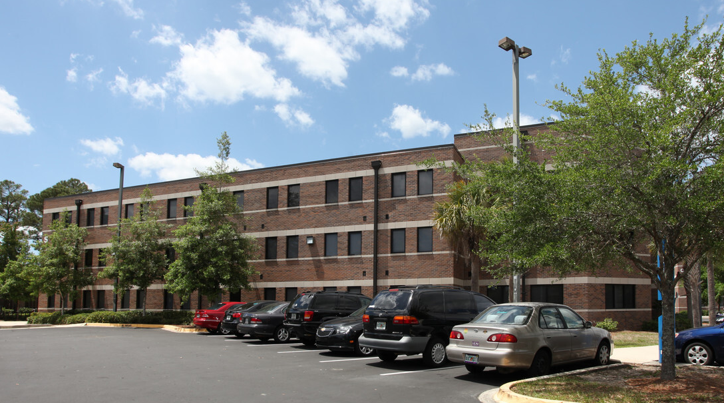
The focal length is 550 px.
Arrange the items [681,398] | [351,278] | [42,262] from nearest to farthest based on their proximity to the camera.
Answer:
[681,398] → [351,278] → [42,262]

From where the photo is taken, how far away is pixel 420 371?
12.1 metres

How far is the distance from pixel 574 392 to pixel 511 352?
1450 mm

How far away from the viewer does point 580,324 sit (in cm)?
1214

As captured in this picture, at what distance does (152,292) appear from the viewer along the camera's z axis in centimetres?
3583

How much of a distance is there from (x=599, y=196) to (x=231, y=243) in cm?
2272

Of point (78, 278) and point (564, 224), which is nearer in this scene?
point (564, 224)

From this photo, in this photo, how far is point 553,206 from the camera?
938 centimetres

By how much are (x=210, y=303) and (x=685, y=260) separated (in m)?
26.7

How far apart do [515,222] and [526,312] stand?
2.15 meters

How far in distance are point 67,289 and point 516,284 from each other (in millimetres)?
31665

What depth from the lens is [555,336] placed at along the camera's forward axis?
11214mm

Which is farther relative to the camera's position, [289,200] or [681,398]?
[289,200]

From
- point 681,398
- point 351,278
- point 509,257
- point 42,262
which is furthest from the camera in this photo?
point 42,262

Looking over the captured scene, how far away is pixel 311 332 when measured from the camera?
16871mm

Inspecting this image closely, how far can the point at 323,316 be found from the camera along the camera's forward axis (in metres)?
17.1

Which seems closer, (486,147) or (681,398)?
(681,398)

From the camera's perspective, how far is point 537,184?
9.76 m

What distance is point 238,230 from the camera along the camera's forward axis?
104 ft

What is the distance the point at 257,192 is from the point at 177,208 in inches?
269

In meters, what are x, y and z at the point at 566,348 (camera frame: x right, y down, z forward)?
(4.24, 3.05, 11.48)

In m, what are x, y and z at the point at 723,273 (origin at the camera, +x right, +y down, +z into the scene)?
(30.22, 6.03, 46.88)

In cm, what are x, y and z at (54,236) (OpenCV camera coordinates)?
(-2048, 231, 3561)
